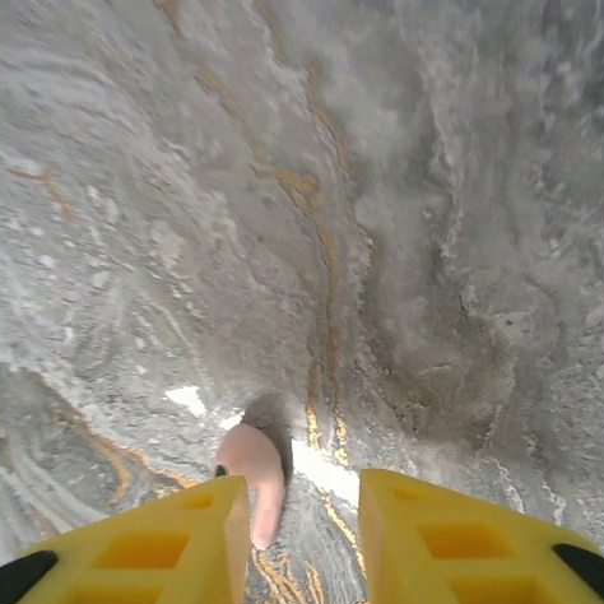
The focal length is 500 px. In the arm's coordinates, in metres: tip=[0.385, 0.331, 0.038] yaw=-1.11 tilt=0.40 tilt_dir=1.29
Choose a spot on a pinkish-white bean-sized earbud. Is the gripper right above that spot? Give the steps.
Pinkish-white bean-sized earbud: pixel (246, 453)
Where the gripper would land: (329, 447)
Offset right in the image ≈ -0.018 m
Offset up in the image ≈ 0.000 m
Image right, in the arm's axes = (cos(yaw), sin(yaw)) = (cos(-1.11), sin(-1.11)) = (0.445, -0.896)
Image up, in the arm's axes = (-sin(yaw), cos(yaw)) = (0.896, 0.445)
Move = offset right * image right + offset up * image up = -0.018 * (0.445, -0.896) + 0.000 * (0.896, 0.445) = (-0.008, 0.016) m
New position = tip + move = (0.385, 0.331) + (-0.008, 0.016) = (0.377, 0.347) m
Distance to move = sqrt((-0.008)^2 + 0.016^2) = 0.018 m
Lined up (within 0.02 m)? 0.018 < 0.02, so yes
